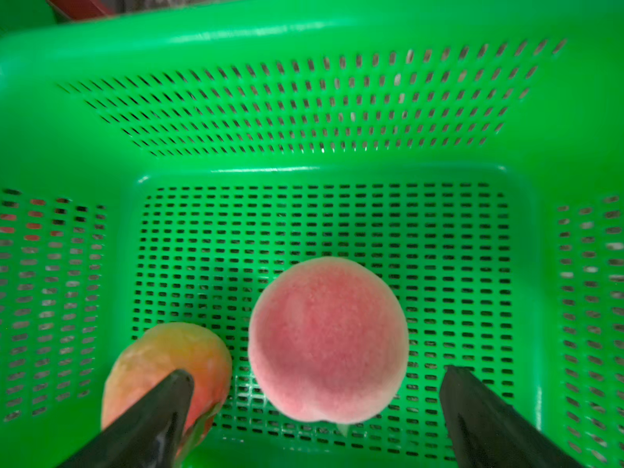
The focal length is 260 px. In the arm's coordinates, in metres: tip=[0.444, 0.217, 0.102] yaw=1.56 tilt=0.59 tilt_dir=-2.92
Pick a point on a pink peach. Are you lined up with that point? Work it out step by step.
Pink peach: pixel (328, 341)
Where the gripper would land: (325, 367)
Error right in the image: about 0.001 m
Error up in the image: about 0.010 m
Image right, in the arm's axes = (cos(yaw), sin(yaw)) = (cos(1.56), sin(1.56)) = (0.011, 1.000)
Image up, in the arm's axes = (-sin(yaw), cos(yaw)) = (-1.000, 0.011)
Move = error right * image right + error up * image up = 0.001 * (0.011, 1.000) + 0.010 * (-1.000, 0.011) = (-0.010, 0.001) m
New position = tip + move = (0.444, 0.217) + (-0.010, 0.001) = (0.434, 0.218) m
Length of the move = sqrt((-0.010)^2 + 0.001^2) = 0.010 m
Lined up (within 0.02 m)? 0.010 < 0.02, so yes
